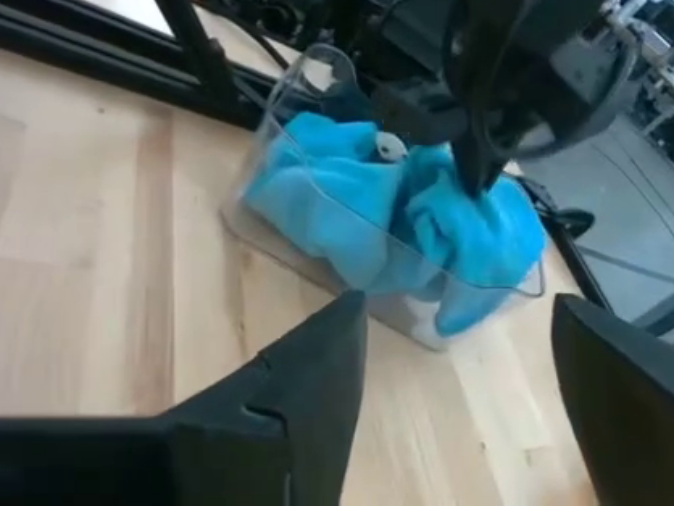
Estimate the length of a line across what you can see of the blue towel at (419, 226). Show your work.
True size ≈ 21.6 cm
Edges: (270, 146), (521, 281)
Size in pixels = √((521 − 270)² + (281 − 146)²) = 285 px
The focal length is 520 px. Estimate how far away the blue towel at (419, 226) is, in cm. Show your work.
Distance from the camera = focal length × true size ÷ size in pixels = 520 × 21.6 ÷ 285 = 39.4 cm
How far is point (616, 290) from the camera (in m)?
2.91
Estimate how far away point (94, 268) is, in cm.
30.3
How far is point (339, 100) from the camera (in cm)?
45.9
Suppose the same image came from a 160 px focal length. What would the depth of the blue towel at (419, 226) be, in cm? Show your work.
Distance from the camera = focal length × true size ÷ size in pixels = 160 × 21.6 ÷ 285 = 12.1 cm
